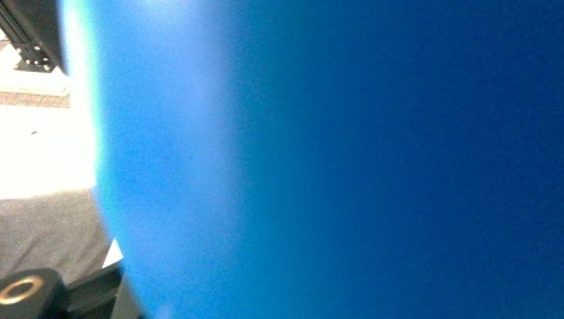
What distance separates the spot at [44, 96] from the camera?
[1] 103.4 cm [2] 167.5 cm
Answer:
1
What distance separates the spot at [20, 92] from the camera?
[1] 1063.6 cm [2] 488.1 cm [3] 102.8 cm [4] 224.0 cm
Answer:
3
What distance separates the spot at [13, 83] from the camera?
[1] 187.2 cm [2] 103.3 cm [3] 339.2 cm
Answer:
2
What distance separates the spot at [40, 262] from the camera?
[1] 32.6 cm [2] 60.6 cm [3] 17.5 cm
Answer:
1
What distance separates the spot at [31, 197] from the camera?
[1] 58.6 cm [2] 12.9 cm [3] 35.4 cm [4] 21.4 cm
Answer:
3
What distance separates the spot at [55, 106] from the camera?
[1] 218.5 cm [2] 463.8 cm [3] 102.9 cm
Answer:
3
